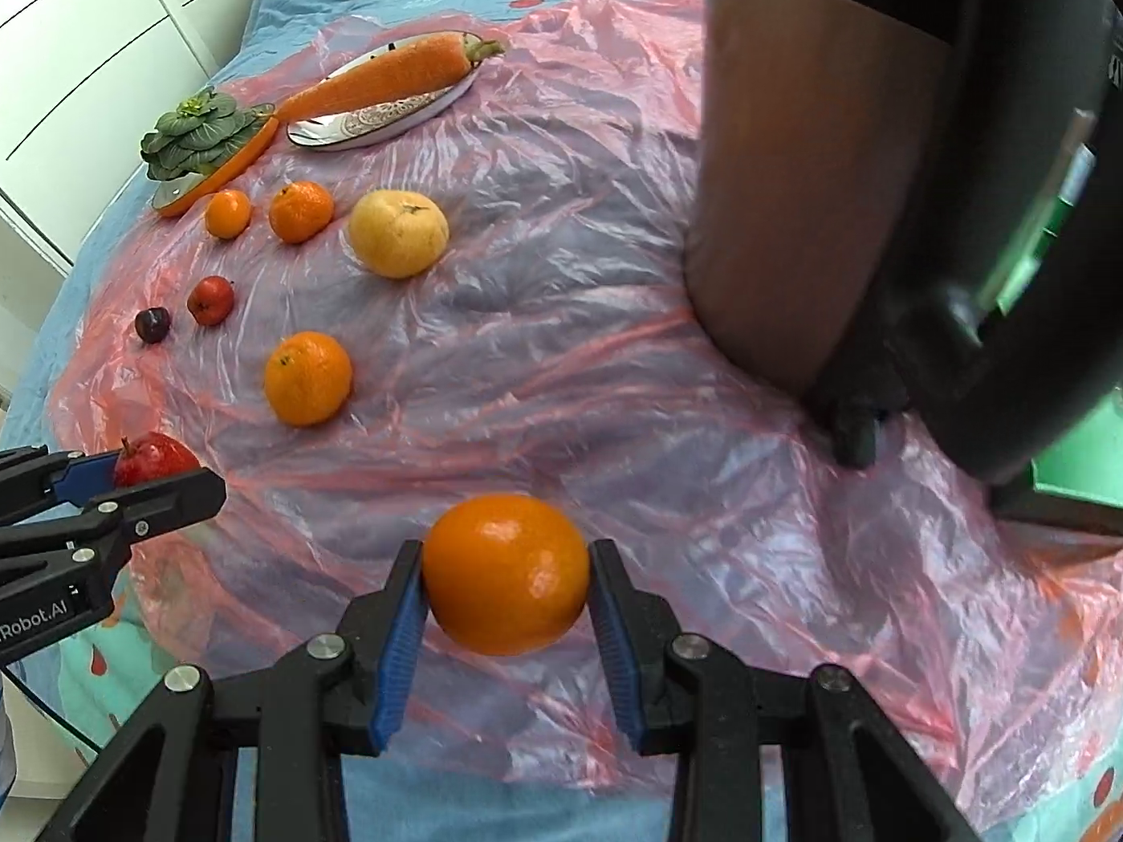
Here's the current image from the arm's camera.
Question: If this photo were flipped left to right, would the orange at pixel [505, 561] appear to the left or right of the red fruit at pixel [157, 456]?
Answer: left

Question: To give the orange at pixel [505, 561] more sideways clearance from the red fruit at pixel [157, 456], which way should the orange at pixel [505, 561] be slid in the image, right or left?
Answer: right

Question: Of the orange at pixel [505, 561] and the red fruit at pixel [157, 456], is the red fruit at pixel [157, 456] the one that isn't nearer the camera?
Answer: yes

